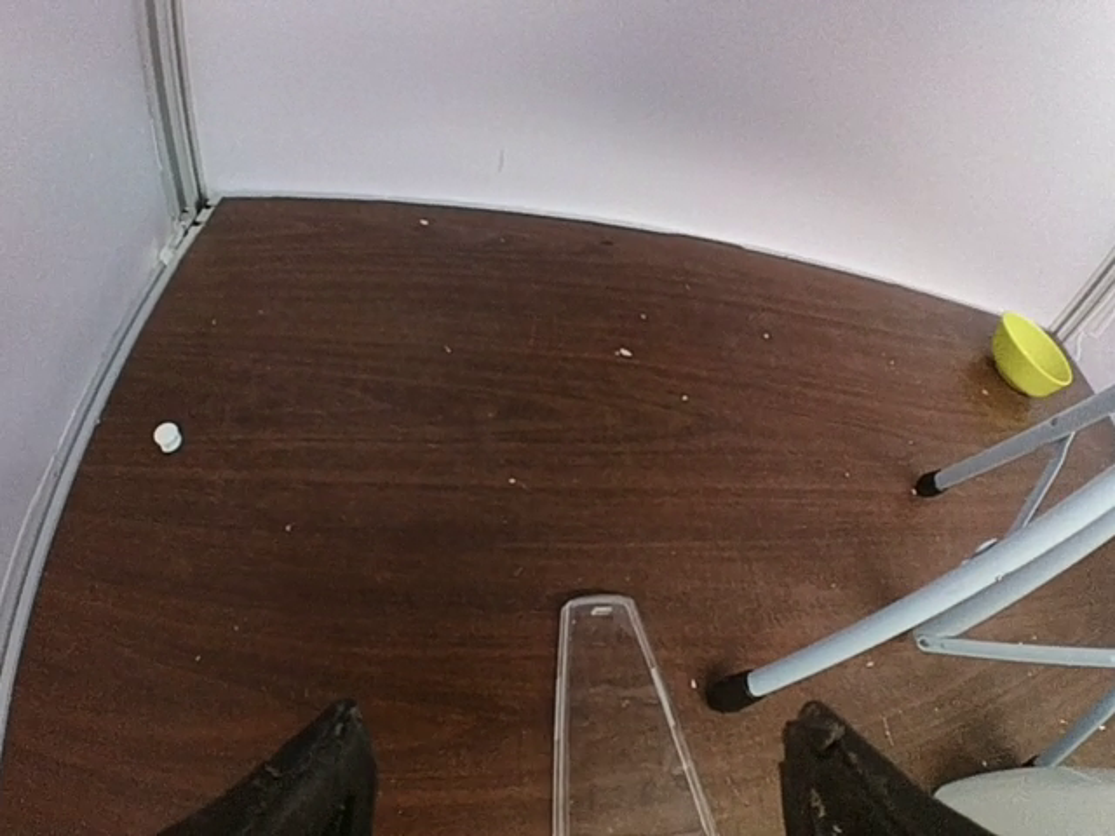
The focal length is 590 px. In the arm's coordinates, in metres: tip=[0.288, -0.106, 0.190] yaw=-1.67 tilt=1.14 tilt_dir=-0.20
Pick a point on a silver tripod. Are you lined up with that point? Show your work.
Silver tripod: pixel (1007, 566)
Going straight down, the gripper lands at: (490, 804)
Error right in the image ~ 0.172 m
Error up in the image ~ 0.058 m
Image right, in the arm's axes = (cos(yaw), sin(yaw)) = (cos(-1.67), sin(-1.67)) = (-0.099, -0.995)
Image up, in the arm's axes = (-sin(yaw), cos(yaw)) = (0.995, -0.099)
Move = error right * image right + error up * image up = 0.172 * (-0.099, -0.995) + 0.058 * (0.995, -0.099) = (0.041, -0.177) m
Goal = tip + move = (0.288, -0.106) + (0.041, -0.177) = (0.329, -0.283) m
Distance to move = sqrt(0.041**2 + (-0.177)**2) = 0.182 m
Lined up (within 0.02 m)? 0.182 >= 0.02, so no
